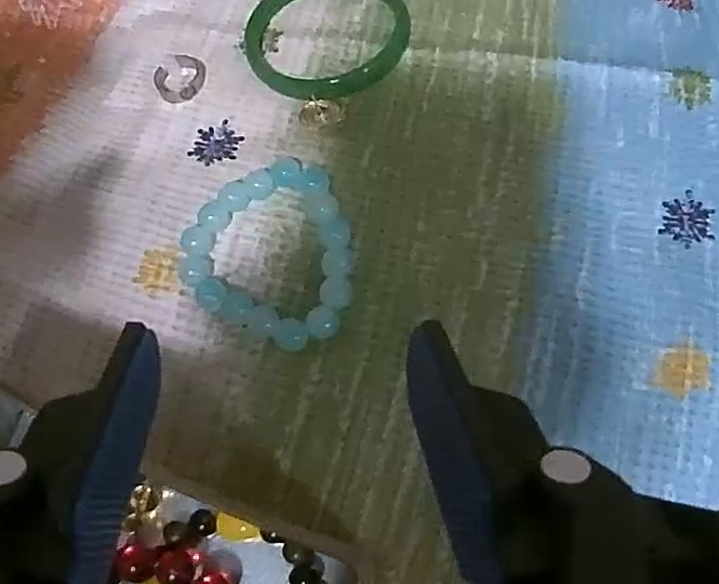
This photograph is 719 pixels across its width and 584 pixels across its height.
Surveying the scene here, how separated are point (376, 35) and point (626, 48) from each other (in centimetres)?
11.2

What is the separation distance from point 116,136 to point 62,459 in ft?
0.719

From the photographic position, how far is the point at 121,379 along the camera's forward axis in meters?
0.103

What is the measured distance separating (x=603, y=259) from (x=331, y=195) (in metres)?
0.105

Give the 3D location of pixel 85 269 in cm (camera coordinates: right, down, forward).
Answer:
(-10.8, -0.7, 24.8)

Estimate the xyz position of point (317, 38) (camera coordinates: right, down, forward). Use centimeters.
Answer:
(-1.8, -11.2, 27.9)

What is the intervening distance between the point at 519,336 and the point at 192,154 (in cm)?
14.9

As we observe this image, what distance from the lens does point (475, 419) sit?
0.099 meters

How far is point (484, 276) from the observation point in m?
0.234

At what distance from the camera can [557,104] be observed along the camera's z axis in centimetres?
25.4

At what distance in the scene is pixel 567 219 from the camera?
0.237 m

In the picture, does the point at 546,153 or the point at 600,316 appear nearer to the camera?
the point at 600,316

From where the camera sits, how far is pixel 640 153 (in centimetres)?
24.2

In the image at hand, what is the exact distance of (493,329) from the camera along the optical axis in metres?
0.226

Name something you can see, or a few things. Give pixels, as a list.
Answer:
- green bangle (327, 29)
- small gold ring (321, 111)
- silver open ring (188, 77)
- light-blue bead bracelet (273, 249)

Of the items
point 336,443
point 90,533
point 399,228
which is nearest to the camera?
point 90,533

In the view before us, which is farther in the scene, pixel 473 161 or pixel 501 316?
pixel 473 161

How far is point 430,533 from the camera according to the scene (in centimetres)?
20.5
